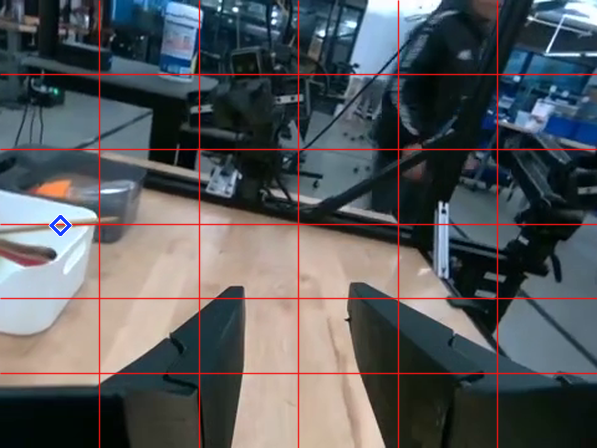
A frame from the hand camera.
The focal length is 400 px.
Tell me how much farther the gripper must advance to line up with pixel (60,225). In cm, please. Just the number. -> 30.9
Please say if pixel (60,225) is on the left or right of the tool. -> left
